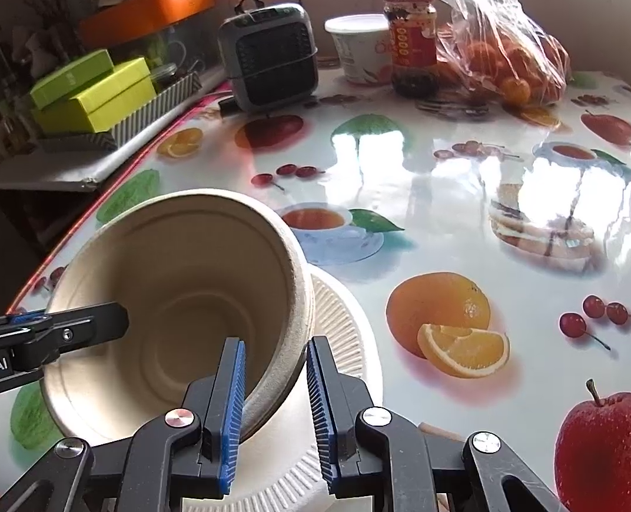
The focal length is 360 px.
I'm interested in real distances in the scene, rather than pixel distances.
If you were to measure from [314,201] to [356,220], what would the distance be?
1.73 inches

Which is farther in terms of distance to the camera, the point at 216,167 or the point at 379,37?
the point at 379,37

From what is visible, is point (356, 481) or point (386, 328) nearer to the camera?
point (356, 481)

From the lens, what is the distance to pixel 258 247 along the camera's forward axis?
16.0 cm

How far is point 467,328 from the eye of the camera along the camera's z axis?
19.7 cm

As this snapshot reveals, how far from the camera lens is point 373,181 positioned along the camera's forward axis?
0.30m

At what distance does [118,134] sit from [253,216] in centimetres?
45.1

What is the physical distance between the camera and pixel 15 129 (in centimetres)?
62.8

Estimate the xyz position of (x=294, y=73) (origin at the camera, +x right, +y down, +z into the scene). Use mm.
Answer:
(-21, -229, 415)

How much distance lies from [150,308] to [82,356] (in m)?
0.05

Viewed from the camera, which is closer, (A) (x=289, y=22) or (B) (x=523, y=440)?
(B) (x=523, y=440)

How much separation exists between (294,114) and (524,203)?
0.943ft

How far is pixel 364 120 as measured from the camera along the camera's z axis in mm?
387

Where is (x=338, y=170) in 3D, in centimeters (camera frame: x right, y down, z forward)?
(2.2, -7.7, 32.5)

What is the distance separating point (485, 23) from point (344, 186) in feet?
1.01

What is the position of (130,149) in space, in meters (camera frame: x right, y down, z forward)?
(-0.283, -0.168, 0.494)

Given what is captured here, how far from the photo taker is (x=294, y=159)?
35.0cm

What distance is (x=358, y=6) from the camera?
1.909ft

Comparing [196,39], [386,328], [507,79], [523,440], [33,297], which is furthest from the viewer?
[196,39]

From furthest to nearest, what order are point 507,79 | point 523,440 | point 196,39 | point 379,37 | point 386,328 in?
point 196,39 → point 379,37 → point 507,79 → point 386,328 → point 523,440

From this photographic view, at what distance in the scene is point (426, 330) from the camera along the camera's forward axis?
20.2cm

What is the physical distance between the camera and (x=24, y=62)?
64.7cm

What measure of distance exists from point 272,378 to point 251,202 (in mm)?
80
